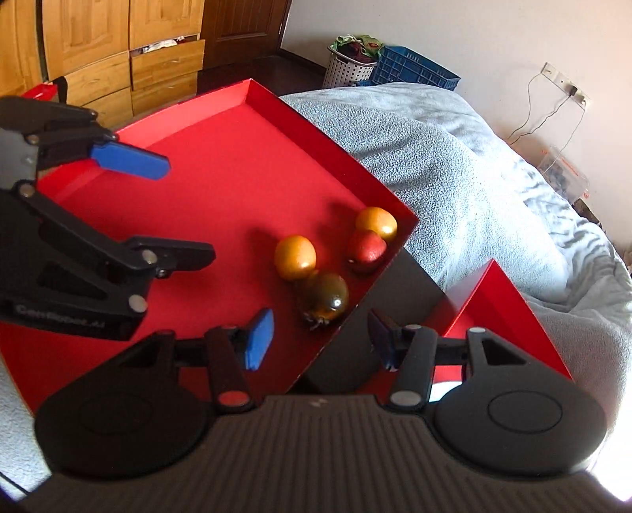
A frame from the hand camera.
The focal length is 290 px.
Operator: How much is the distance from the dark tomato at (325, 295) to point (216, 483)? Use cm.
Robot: approx 15.8 centimeters
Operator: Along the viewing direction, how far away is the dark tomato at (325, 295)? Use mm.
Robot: Estimated at 189 millimeters.
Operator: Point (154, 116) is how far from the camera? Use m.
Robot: 0.213 meters from the camera.
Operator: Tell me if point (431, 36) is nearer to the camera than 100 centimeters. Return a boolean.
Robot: false
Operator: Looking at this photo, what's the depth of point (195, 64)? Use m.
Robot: 1.230 meters, roughly.
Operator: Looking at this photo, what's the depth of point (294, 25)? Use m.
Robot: Around 1.954 meters.
